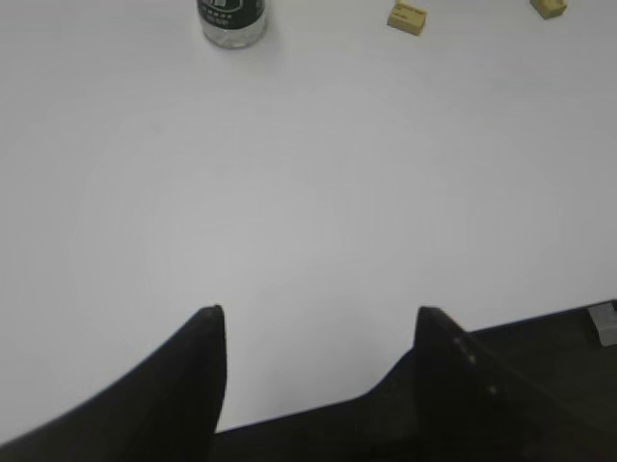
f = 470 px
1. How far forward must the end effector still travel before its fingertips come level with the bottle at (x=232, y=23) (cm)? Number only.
33.0
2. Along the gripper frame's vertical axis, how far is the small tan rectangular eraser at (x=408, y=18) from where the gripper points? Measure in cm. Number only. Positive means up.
+8.6
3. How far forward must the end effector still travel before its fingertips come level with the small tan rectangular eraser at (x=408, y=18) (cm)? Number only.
37.5
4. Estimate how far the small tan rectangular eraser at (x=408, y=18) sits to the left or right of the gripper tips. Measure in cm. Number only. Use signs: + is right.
+8.7
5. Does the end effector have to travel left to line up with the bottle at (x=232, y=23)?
yes
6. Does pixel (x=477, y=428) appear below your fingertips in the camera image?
yes
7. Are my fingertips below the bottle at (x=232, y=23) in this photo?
yes
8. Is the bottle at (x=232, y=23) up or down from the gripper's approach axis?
up
